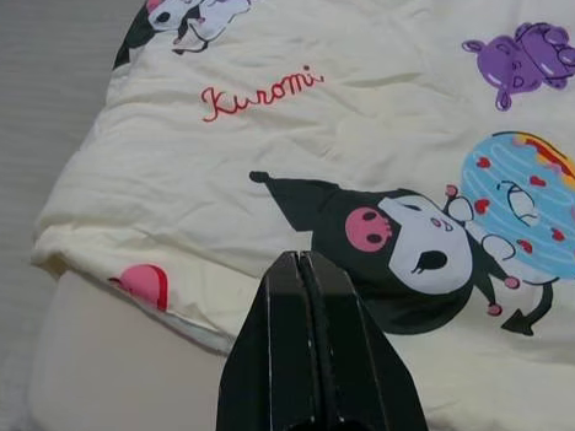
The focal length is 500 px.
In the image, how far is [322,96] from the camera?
0.493 metres

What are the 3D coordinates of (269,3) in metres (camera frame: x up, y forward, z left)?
(0.241, 0.561, 0.021)

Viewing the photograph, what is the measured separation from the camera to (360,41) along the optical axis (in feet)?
1.753

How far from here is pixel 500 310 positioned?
1.235ft

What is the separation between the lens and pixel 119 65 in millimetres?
619

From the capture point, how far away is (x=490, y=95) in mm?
485

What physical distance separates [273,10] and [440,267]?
34.4cm

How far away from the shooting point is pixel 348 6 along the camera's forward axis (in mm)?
561

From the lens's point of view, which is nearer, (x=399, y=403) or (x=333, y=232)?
(x=399, y=403)

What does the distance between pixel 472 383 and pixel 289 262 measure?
309 mm

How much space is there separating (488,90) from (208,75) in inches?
10.89

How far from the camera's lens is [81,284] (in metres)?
0.462

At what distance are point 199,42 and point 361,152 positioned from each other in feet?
0.741

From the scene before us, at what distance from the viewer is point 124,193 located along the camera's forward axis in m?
0.451

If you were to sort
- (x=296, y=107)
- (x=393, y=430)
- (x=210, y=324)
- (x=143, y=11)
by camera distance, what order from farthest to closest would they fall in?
1. (x=143, y=11)
2. (x=296, y=107)
3. (x=210, y=324)
4. (x=393, y=430)

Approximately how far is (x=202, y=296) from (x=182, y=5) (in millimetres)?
362

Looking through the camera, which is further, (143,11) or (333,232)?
(143,11)

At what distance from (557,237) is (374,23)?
0.294m

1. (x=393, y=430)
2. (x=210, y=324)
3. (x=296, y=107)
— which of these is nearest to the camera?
(x=393, y=430)

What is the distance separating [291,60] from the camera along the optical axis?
20.50 inches

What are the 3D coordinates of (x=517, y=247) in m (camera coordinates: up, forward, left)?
(-0.025, 0.395, -0.177)

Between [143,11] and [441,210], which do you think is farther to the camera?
[143,11]

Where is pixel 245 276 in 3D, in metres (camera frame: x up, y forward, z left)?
(-0.051, 0.413, 0.035)
